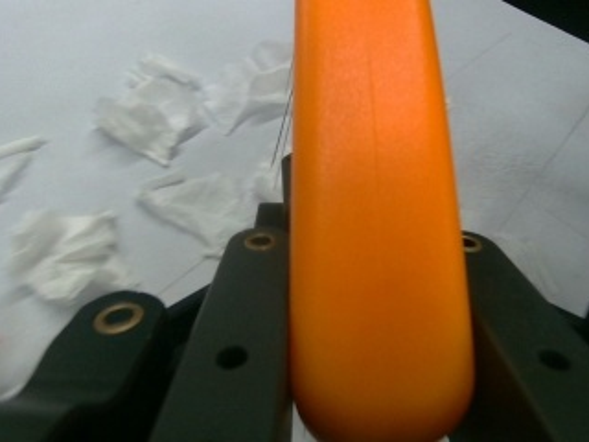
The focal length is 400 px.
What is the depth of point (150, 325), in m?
0.064
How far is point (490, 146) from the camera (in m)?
0.260
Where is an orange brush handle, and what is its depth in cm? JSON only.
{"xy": [381, 345], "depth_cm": 6.0}
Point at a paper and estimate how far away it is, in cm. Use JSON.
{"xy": [67, 264], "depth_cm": 16.2}
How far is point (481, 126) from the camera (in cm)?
27.1
